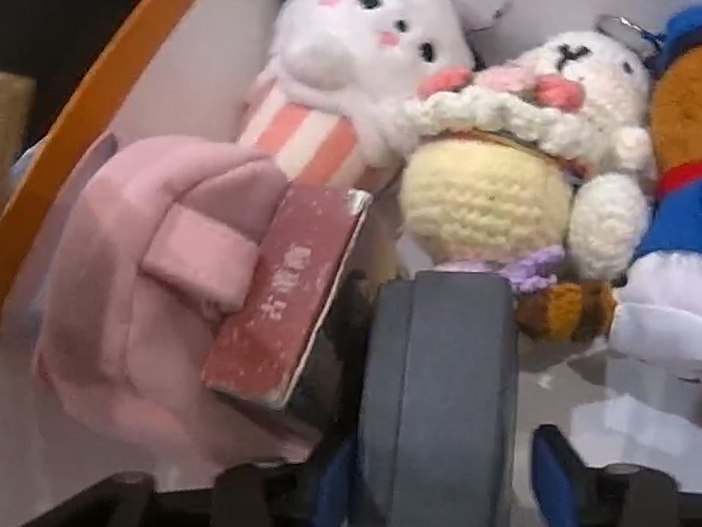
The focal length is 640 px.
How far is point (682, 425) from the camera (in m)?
0.198
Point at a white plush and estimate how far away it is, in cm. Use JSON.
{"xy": [364, 53], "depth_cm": 20.1}
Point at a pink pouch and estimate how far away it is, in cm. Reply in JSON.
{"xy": [144, 265], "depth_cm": 12.3}
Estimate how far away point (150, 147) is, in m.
0.136
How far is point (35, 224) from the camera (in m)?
0.150
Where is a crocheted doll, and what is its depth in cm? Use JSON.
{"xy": [484, 189], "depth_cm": 17.2}
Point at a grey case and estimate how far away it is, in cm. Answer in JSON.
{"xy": [432, 393], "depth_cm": 12.9}
